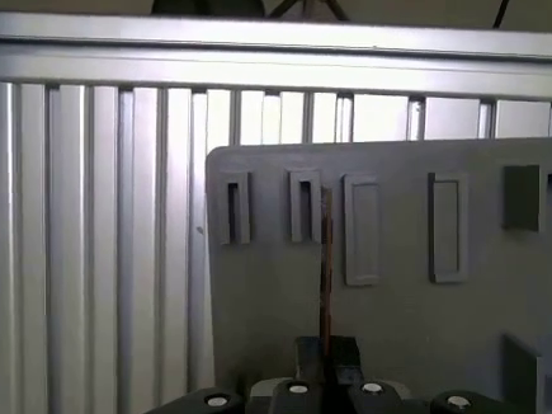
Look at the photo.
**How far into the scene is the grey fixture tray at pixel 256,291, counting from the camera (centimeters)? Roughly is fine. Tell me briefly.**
Somewhere near 27cm.

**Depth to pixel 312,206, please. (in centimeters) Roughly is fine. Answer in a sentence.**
It's about 25cm away.

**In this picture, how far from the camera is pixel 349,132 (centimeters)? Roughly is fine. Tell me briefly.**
Depth: 27cm.

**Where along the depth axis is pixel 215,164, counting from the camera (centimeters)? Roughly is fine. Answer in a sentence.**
I'd say 26cm.

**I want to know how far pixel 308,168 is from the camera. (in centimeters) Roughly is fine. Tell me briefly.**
Roughly 26cm.

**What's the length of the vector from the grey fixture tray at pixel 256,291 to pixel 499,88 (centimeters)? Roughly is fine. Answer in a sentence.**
The distance is about 17cm.

